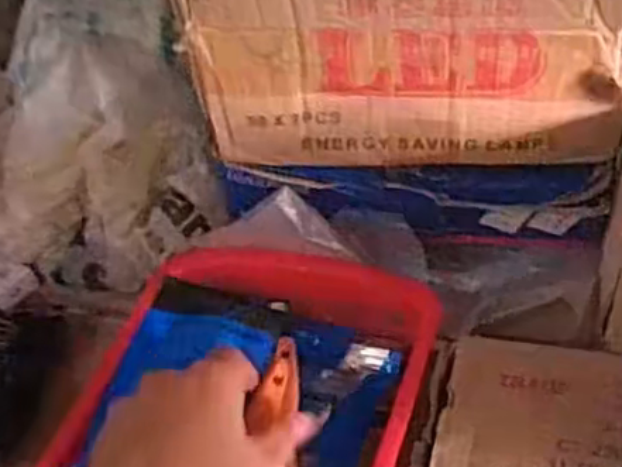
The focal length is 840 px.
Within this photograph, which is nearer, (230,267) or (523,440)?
(523,440)

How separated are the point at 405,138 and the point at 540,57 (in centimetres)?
10.3

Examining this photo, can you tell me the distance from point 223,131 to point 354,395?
194 mm

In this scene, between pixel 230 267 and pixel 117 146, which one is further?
pixel 117 146

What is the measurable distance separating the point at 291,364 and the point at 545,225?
205 millimetres

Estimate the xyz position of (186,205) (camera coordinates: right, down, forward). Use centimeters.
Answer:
(-8.7, -1.8, 63.3)

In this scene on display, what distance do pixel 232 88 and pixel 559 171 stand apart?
0.23m

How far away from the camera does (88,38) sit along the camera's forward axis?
0.64 metres

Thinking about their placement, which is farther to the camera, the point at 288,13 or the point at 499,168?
the point at 499,168

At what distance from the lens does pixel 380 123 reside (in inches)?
21.98

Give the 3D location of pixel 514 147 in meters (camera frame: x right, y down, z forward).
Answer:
(0.138, -0.057, 0.559)

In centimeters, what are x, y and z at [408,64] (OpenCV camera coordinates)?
(6.3, -10.3, 52.7)

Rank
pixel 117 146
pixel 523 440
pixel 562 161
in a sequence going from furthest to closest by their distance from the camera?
pixel 117 146, pixel 562 161, pixel 523 440

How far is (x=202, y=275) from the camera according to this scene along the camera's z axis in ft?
1.96

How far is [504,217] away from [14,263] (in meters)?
0.38

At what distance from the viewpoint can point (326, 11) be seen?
504 mm

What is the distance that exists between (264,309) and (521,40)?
0.24m

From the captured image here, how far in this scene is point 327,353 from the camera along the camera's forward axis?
568 millimetres

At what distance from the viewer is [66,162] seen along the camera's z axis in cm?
67.0

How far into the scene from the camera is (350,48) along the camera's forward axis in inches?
20.57

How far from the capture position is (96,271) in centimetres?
65.4

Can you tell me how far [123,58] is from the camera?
645 millimetres

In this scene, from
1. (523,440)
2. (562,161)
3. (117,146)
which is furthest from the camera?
(117,146)
